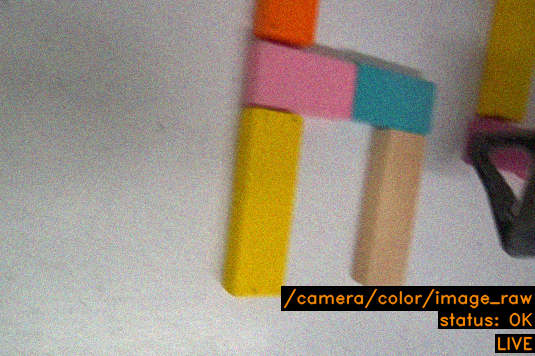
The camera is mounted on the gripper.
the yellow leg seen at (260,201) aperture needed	32 millimeters
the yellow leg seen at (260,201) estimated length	89 millimeters
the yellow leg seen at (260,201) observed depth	201 millimeters
